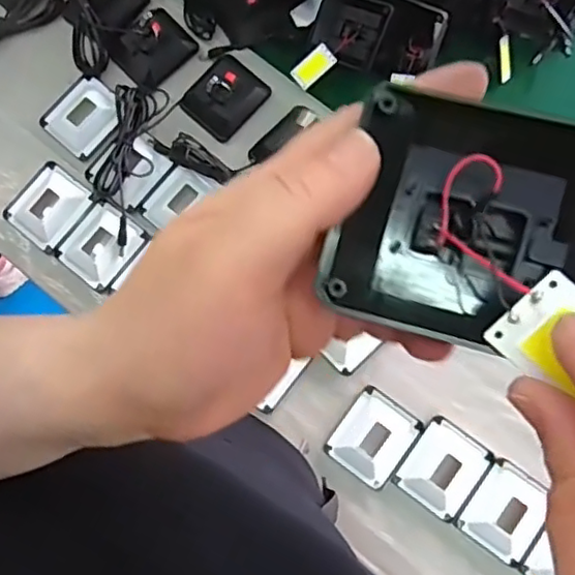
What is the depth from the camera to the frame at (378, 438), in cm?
60.1
